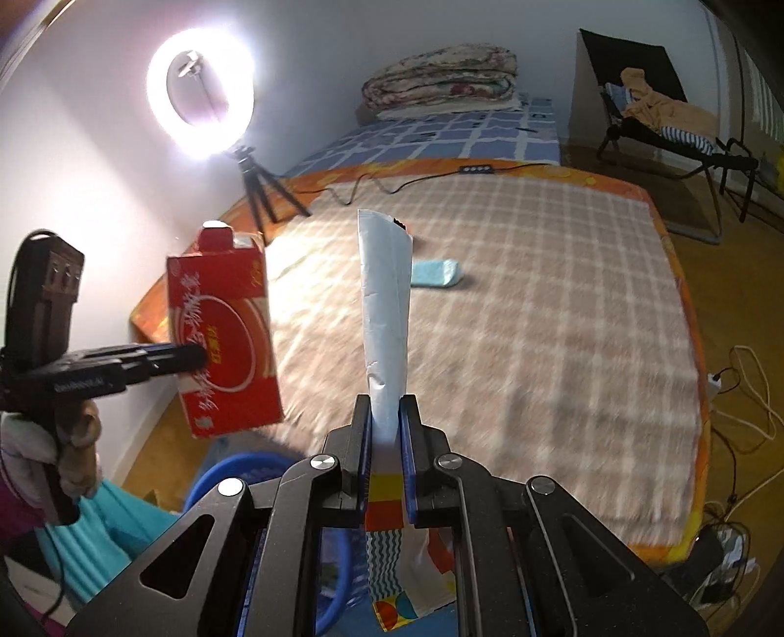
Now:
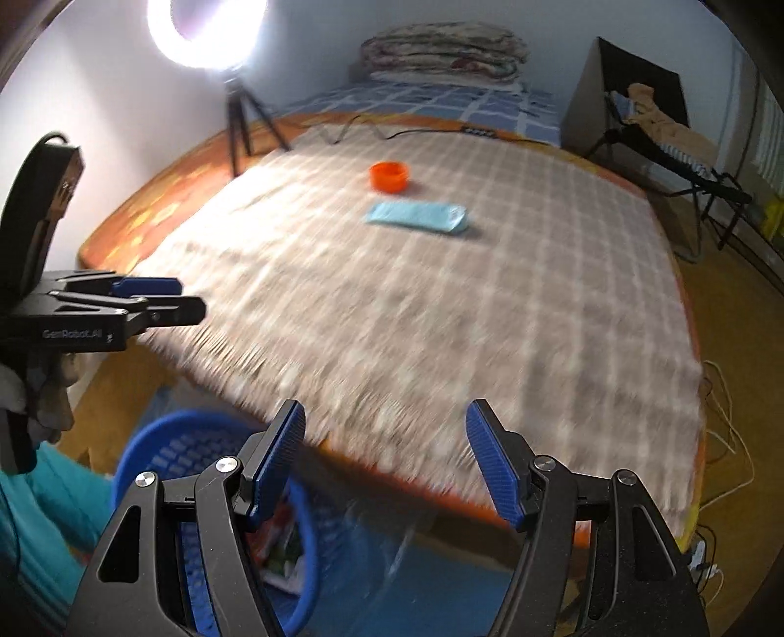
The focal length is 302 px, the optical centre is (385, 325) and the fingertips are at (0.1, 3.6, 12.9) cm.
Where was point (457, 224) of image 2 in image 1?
[451, 279]
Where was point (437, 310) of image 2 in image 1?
[433, 361]
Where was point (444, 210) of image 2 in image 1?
[440, 266]
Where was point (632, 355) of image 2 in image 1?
[617, 376]
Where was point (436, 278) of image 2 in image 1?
[433, 332]
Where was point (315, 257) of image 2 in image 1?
[336, 323]
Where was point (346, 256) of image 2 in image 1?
[361, 320]
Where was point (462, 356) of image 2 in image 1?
[453, 397]
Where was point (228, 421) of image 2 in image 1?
[280, 460]
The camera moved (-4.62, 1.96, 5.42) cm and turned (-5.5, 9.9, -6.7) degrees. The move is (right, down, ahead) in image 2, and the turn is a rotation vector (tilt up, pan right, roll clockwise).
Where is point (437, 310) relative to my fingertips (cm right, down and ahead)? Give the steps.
Match in image 1: (433, 361)
Lens distortion: small
Corrected for the turn = (433, 361) rotated by (5.5, -9.9, 6.7) degrees = (378, 334)
Parallax in x = 378 − 437 = -59 px
Pixels from centre = 378 − 385 = -7 px
Depth = (focal length × move right − pixels from centre × move ahead) ÷ parallax = (302 × (-4.62) − (-7) × 5.42) ÷ (-59) = (-1395.24 − (-37.94)) ÷ (-59) = -1357.3 ÷ (-59) = 23.0 cm
Right of the camera = (x − centre x) × depth ÷ focal length = (437 − 385) × 23.0 ÷ 302 = 4.0 cm
Down from the camera = (y − centre y) × depth ÷ focal length = (310 − 325) × 23.0 ÷ 302 = -1.1 cm
From the fingertips = (right, down, depth) − fingertips = (4.0, -1.1, 23.0) − (0.1, 3.6, 12.9) = (3.9, -4.7, 10.1) cm
Would the fingertips close on that exact spot? no
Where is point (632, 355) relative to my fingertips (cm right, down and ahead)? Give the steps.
Match in image 1: (617, 376)
Lens distortion: too large to triangulate
Depth by eye ≈ 19.3 cm
Right of the camera ≈ 21.1 cm
Down from the camera ≈ 2.6 cm
From the fingertips = (right, down, depth) − fingertips = (21.1, 2.6, 19.3) − (0.1, 3.6, 12.9) = (21.0, -1.0, 6.4) cm
Would the fingertips close on that exact spot? no
